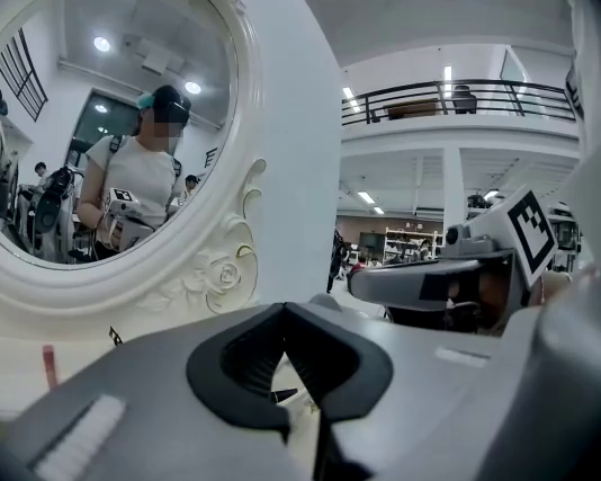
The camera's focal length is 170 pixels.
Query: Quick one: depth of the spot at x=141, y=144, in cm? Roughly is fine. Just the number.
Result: 16
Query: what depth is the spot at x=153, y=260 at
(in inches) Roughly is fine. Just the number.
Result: 7
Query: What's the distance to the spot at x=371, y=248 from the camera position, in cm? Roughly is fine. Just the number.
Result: 540
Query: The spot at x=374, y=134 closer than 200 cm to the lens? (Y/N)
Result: N
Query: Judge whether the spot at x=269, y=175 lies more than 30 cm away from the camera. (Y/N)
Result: Y
